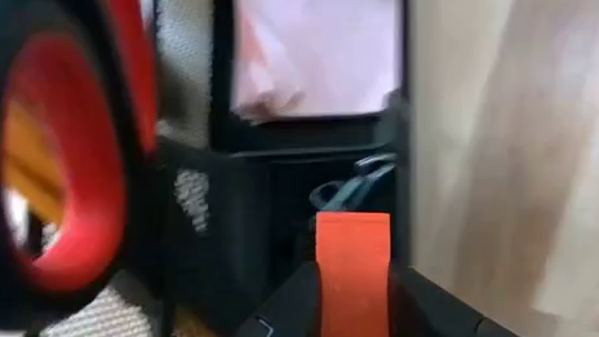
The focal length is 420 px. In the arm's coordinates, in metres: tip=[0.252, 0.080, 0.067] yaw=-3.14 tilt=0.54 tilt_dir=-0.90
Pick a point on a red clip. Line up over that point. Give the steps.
Red clip: pixel (353, 256)
Going straight down, the gripper lands at: (362, 285)
Gap right in the image ≈ 0.001 m
Gap up in the image ≈ 0.008 m
Image right, in the arm's axes = (cos(yaw), sin(yaw)) = (cos(-3.14), sin(-3.14)) = (-1.000, -0.002)
Image up, in the arm's axes = (-sin(yaw), cos(yaw)) = (0.002, -1.000)
Move = gap right × image right + gap up × image up = 0.001 × (-1.000, -0.002) + 0.008 × (0.002, -1.000) = (-0.001, -0.008) m
New position = tip + move = (0.252, 0.080) + (-0.001, -0.008) = (0.251, 0.072) m
Distance to move = √((-0.001)² + (-0.008)²) = 0.008 m
Lined up to begin with (within 0.02 m)? 0.008 < 0.02, so yes
